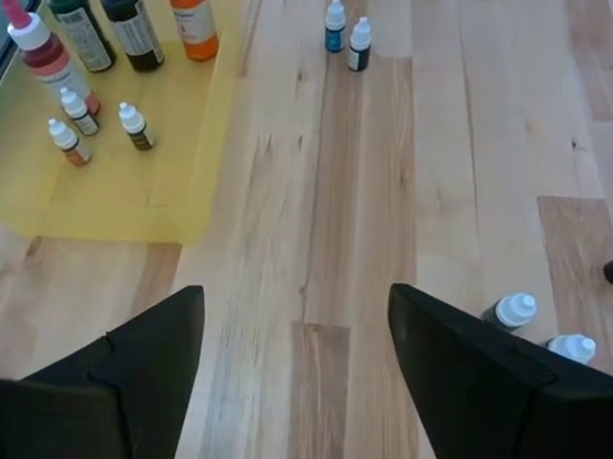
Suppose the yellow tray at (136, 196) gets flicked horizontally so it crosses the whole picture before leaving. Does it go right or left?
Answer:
right
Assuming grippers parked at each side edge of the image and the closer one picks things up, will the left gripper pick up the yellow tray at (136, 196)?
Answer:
yes
